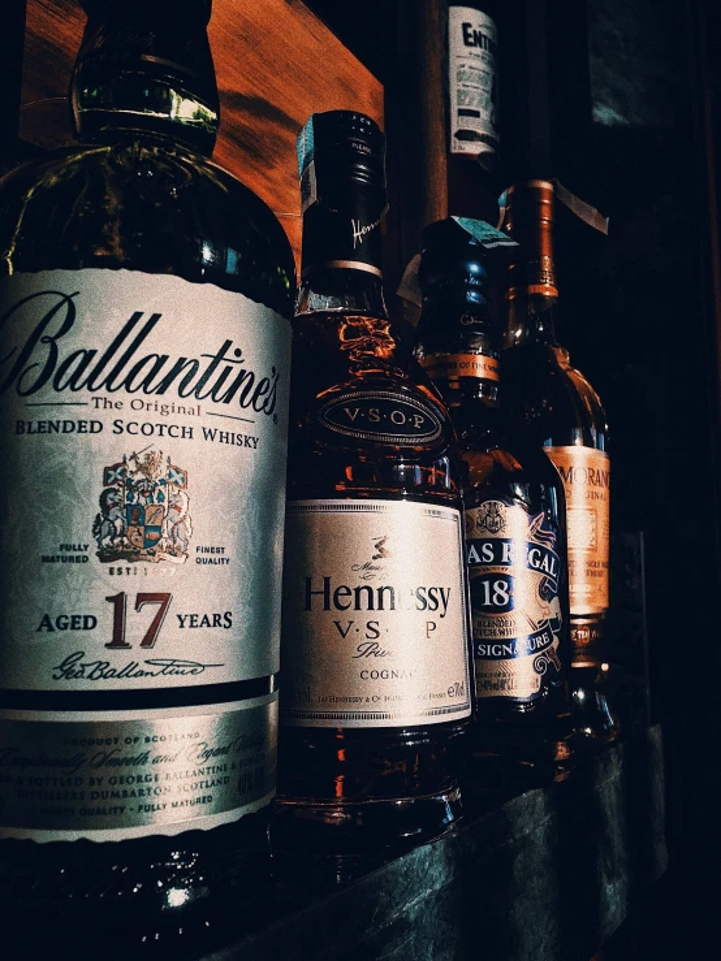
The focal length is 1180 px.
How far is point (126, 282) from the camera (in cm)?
33.6
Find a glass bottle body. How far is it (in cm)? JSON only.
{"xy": [355, 468], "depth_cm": 40.6}
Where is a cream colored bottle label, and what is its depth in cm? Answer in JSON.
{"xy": [372, 617], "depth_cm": 38.5}
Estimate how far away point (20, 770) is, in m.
0.315
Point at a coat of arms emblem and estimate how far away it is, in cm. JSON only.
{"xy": [143, 511], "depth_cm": 32.4}
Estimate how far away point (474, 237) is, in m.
0.513
